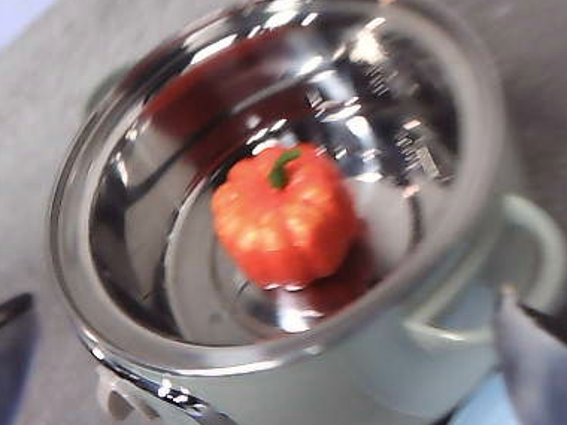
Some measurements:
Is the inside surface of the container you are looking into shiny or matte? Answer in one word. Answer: Shiny
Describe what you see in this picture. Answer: A red-orange, pumpkin-shaped pepper with a green stem sits inside a shiny metal-lined pot with a pale green exterior, on a grey surface.
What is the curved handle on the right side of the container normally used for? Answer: Lifting or carrying the container
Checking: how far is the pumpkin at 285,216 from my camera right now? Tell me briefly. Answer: About 13.7 in.
